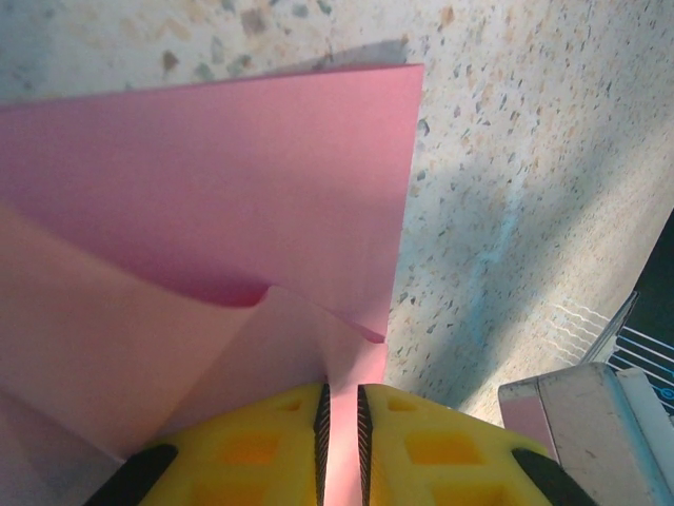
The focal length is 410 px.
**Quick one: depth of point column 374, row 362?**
10.4 cm

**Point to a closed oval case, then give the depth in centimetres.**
can't see any closed oval case

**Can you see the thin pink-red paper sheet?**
yes

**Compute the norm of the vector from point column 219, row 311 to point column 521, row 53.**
8.9 cm

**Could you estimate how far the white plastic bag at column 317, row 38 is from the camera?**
not found

